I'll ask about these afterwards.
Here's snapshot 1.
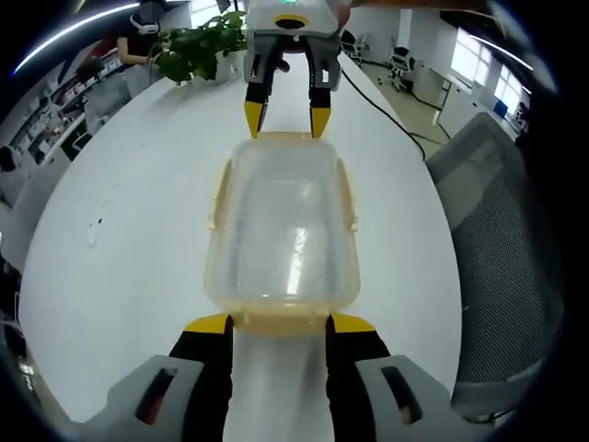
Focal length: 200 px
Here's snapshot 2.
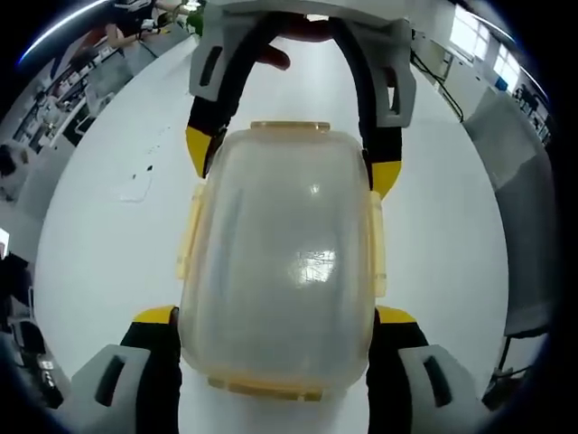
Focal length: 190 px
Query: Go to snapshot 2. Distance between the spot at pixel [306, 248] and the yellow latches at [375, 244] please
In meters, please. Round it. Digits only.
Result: 0.04
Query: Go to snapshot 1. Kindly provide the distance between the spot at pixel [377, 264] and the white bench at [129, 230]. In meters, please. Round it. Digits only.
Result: 0.35
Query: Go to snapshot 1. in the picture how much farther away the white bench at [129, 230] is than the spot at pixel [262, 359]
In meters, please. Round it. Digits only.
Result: 0.08
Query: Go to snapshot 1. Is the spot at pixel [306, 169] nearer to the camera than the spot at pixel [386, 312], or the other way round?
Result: spot at pixel [386, 312]
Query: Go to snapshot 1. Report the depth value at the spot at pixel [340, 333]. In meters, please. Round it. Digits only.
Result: 0.08
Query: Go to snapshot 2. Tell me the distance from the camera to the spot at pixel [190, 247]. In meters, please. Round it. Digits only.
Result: 0.10
